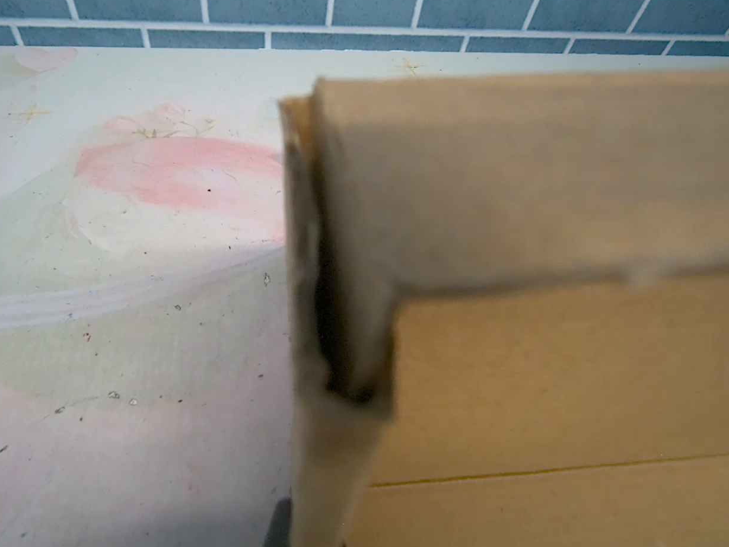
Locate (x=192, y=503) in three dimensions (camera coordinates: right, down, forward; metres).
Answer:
(-0.064, 0.080, 0.138)

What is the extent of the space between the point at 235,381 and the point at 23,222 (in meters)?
0.16

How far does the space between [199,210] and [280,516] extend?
7.60 inches

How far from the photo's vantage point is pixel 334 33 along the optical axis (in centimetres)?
43.5

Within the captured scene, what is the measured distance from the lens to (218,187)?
252 millimetres

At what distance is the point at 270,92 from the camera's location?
34.0cm

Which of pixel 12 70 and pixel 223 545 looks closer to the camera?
pixel 223 545

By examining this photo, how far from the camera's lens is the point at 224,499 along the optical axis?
0.464 ft

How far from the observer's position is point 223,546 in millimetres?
132

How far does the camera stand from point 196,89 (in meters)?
0.33

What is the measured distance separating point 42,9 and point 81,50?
0.216 feet

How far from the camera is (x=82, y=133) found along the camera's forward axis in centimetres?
26.6

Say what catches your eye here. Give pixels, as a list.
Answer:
- cardboard [320, 481]

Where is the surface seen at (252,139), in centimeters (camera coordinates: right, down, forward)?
(-8.6, -9.3, 29.2)

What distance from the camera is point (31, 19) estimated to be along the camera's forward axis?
350 millimetres

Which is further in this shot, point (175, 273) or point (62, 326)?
point (175, 273)

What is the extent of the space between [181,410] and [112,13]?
40.0 cm
